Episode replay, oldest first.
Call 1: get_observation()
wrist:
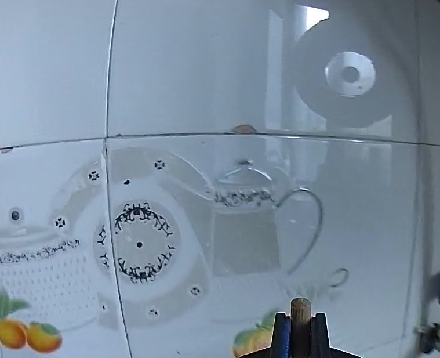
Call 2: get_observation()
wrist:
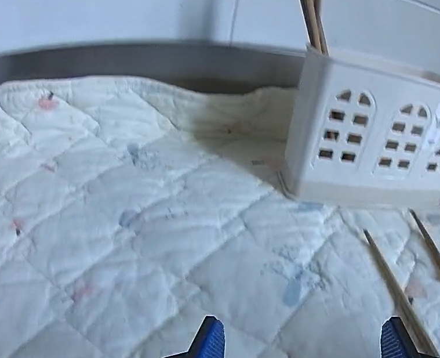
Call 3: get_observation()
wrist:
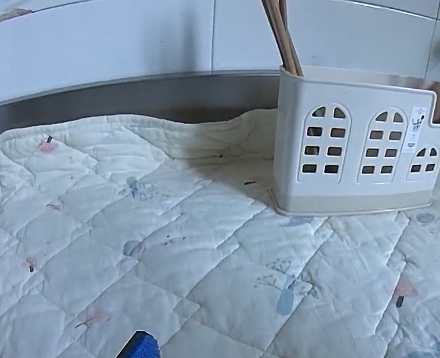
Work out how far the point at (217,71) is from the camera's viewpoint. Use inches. Roughly 17.7 in.
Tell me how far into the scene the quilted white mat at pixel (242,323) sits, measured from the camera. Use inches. The quilted white mat at pixel (242,323) sits about 9.5 in away.
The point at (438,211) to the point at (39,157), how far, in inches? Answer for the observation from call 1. Roughly 17.3 in.
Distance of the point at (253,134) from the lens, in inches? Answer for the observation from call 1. Close to 12.2 in.
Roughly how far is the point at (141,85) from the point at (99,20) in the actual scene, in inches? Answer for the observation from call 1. I get 2.8 in.
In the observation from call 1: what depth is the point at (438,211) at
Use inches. The point at (438,211) sits about 15.2 in away.
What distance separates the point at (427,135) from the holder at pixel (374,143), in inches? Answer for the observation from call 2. Best guess: 2.2 in.
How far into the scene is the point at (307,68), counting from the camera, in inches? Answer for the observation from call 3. Around 13.5 in.
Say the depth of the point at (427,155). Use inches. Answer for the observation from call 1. About 14.7 in.
